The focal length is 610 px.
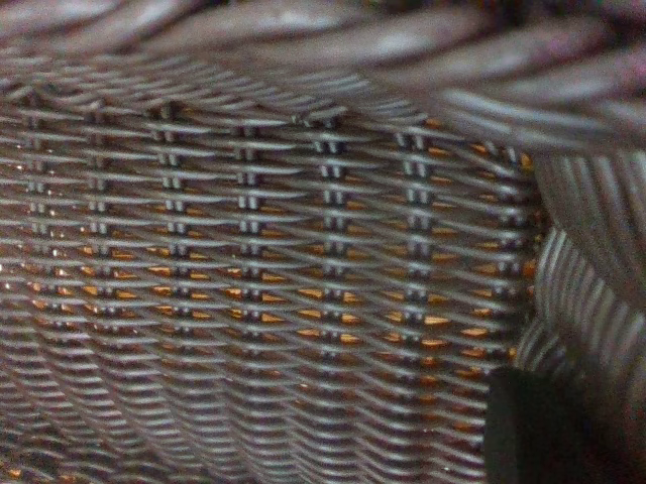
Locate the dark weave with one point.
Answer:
(253, 253)

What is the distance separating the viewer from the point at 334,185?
184 mm
